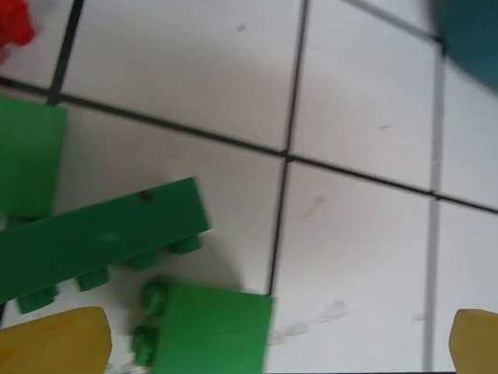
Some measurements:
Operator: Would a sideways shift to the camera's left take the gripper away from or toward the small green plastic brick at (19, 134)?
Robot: Toward
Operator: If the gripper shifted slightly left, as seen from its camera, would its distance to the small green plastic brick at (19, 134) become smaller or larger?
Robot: Smaller
